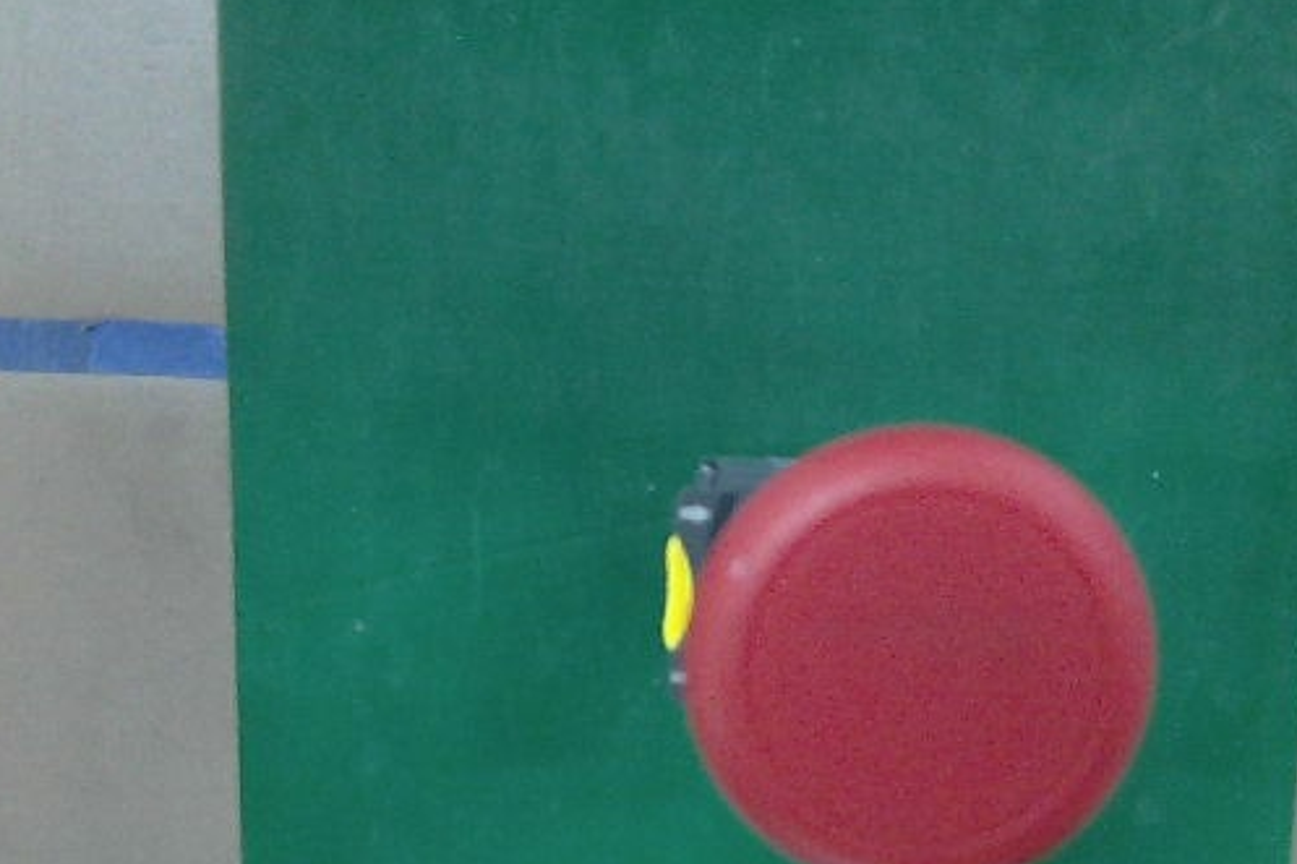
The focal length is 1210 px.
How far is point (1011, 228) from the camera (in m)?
0.16
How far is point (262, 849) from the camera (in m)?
0.17
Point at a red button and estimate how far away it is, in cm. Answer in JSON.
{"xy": [922, 656], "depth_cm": 13.8}
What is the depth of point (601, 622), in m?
0.17
